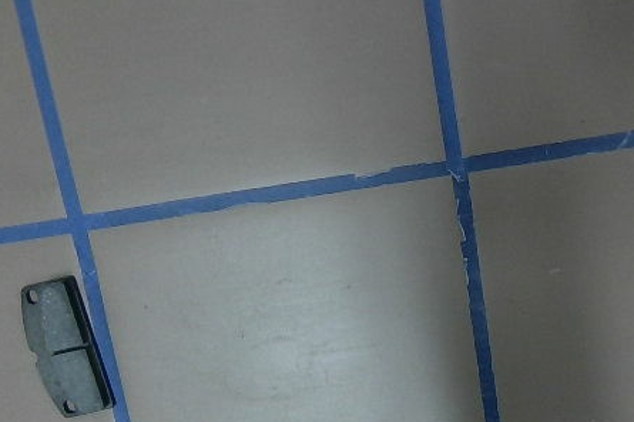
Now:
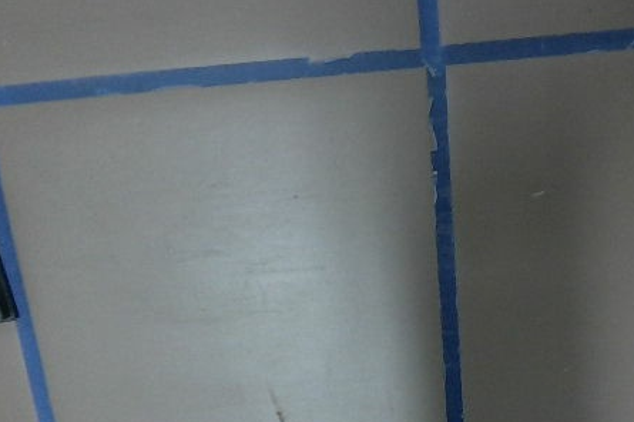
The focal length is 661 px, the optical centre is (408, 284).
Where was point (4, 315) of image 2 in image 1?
[105, 403]
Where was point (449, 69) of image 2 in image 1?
[471, 175]
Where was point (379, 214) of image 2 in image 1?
[420, 297]
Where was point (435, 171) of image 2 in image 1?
[465, 258]
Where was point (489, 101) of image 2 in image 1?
[507, 198]
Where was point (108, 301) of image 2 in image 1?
[193, 386]
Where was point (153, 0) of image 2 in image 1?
[227, 137]
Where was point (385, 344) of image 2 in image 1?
[432, 408]
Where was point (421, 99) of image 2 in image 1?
[449, 200]
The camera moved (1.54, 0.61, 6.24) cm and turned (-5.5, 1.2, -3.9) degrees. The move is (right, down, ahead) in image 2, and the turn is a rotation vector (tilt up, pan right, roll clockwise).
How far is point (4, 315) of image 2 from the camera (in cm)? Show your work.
Same point in image 1: (105, 403)
Lens distortion: small
Without the rotation = (105, 403) rotated by (5.5, -1.2, 3.9) degrees = (86, 318)
Disparity in x = 86 - 4 = 82 px
Pixels from centre = 86 - 408 = -322 px
Depth = (focal length × move right - pixels from centre × move ahead) / disparity = (661 × 1.54 - (-322) × 6.24) / 82 = (1017.94 - (-2009.28)) / 82 = 3027.22 / 82 = 36.9 cm
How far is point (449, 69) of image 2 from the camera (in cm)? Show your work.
Same point in image 1: (471, 175)
Lens distortion: small
Without the rotation = (471, 175) rotated by (5.5, -1.2, 3.9) degrees = (468, 113)
Disparity in y = 113 - 69 = 44 px
Pixels from centre = 113 - 284 = -171 px
Depth = (focal length × move down - pixels from centre × move ahead) / disparity = (661 × 0.61 - (-171) × 6.24) / 44 = (403.21 - (-1067.04)) / 44 = 1470.25 / 44 = 33.4 cm
